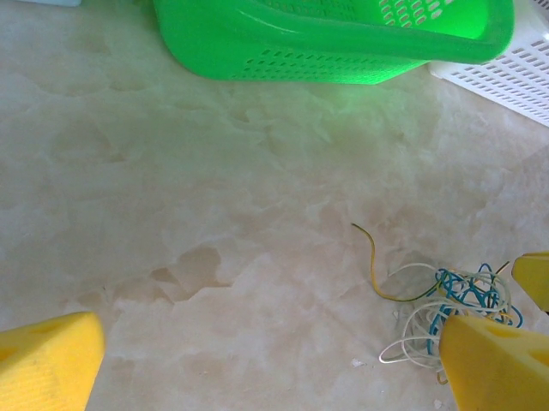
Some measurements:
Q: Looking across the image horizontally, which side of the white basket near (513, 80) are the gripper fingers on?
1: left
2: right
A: 1
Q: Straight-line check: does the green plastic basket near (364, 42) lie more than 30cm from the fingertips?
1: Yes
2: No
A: 2
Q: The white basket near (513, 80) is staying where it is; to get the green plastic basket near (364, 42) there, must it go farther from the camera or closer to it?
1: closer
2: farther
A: 2
